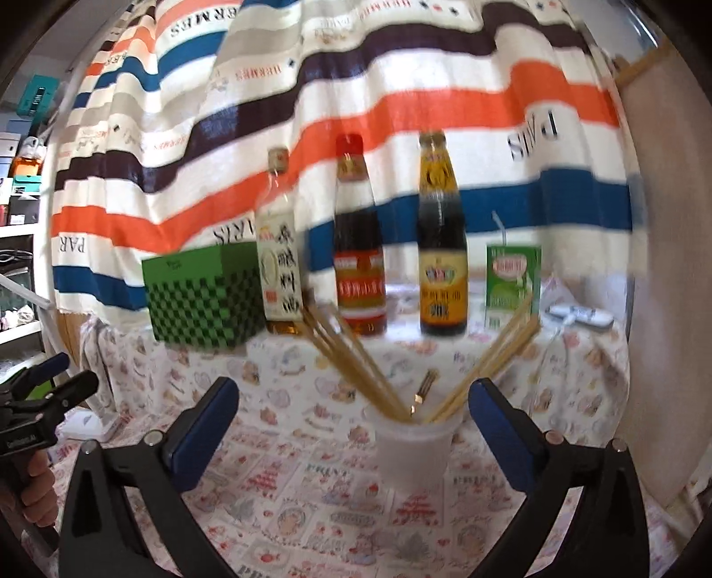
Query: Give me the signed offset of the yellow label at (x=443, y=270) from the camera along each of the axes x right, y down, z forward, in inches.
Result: (3.9, -1.3, 11.2)
